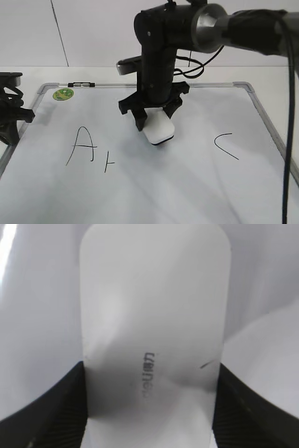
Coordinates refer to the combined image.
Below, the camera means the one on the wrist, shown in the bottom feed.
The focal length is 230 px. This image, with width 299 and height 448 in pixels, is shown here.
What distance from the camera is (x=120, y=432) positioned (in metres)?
0.11

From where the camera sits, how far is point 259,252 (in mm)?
132

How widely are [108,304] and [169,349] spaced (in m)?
0.03

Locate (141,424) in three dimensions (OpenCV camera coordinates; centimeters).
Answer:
(-0.4, 4.4, 10.4)

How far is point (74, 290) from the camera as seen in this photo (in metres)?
0.14

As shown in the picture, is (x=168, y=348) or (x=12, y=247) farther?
(x=12, y=247)

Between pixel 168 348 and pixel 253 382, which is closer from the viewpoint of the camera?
pixel 168 348

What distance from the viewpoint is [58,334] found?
0.15 m

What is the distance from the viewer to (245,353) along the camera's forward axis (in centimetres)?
15.3

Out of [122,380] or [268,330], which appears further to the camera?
[268,330]

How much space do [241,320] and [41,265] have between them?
126mm

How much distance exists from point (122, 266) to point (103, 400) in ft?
0.20

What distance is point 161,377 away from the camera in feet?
0.32

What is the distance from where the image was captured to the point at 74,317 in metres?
0.15

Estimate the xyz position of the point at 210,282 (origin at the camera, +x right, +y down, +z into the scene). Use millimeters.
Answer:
(23, -17, 89)

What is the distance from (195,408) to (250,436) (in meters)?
0.03

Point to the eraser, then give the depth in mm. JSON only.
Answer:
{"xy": [154, 294], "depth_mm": 90}

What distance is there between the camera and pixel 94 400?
107 millimetres
